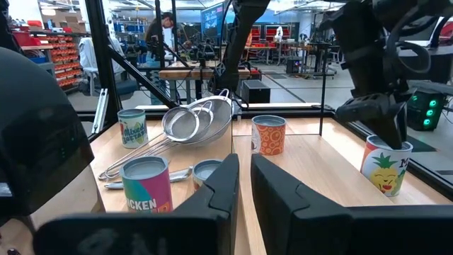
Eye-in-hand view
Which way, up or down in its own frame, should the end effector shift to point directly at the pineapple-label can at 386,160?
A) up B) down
B
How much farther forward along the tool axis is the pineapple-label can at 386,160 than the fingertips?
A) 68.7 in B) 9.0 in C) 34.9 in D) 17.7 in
B
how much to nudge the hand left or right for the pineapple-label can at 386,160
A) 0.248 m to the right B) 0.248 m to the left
A
